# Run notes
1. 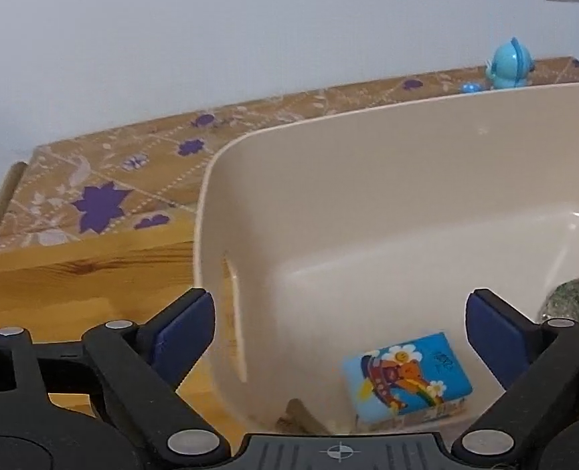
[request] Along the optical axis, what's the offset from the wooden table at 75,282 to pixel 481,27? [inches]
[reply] 6.3 inches
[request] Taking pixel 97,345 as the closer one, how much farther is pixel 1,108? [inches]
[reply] 17.5 inches
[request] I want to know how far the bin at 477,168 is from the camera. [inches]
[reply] 13.2 inches
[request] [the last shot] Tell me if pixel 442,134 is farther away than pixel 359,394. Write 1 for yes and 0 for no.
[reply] 1
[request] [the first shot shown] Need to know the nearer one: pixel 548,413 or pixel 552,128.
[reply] pixel 548,413
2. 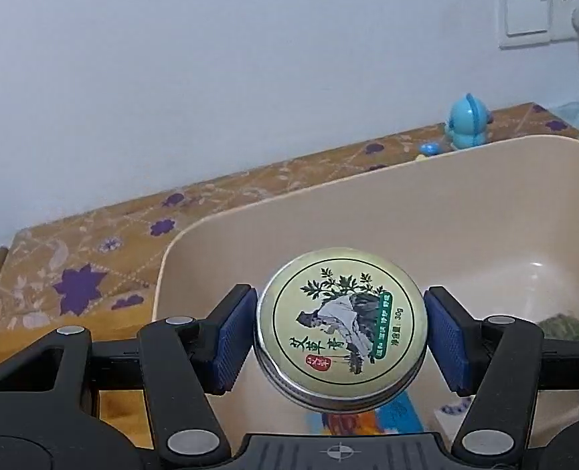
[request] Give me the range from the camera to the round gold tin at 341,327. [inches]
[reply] 5.2 inches
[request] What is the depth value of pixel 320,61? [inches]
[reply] 21.9 inches
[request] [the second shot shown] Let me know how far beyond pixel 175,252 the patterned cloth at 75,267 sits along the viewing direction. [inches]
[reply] 8.1 inches
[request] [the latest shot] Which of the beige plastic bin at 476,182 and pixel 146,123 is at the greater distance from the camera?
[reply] pixel 146,123
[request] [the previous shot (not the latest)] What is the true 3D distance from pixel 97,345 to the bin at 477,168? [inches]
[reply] 12.0 inches
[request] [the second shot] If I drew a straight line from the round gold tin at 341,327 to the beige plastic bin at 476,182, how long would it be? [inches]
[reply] 9.8 inches
